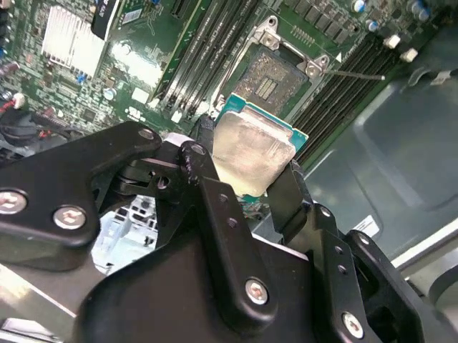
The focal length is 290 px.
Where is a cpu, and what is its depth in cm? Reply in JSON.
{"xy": [252, 151], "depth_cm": 14.3}
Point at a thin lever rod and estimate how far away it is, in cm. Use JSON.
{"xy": [358, 75], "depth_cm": 24.8}
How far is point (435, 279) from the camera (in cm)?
30.3
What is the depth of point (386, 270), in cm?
10.0
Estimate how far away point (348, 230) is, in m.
0.22
